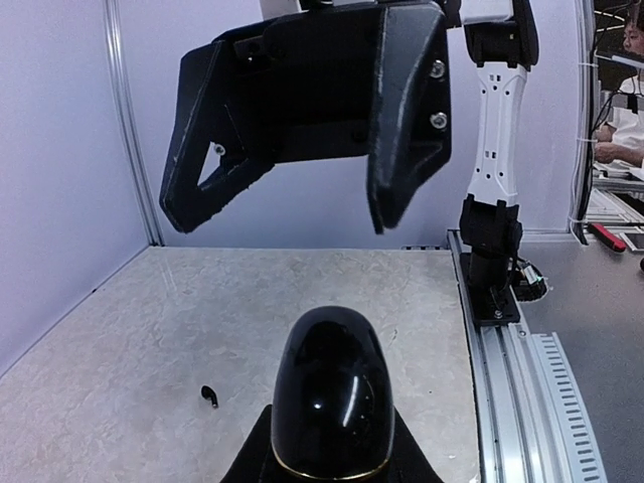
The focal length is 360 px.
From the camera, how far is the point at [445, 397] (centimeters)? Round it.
35cm
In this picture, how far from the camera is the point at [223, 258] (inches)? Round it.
29in
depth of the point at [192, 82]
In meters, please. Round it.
0.12m
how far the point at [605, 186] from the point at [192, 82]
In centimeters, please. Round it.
120cm
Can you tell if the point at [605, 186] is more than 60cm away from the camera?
yep
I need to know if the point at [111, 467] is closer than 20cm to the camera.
nope
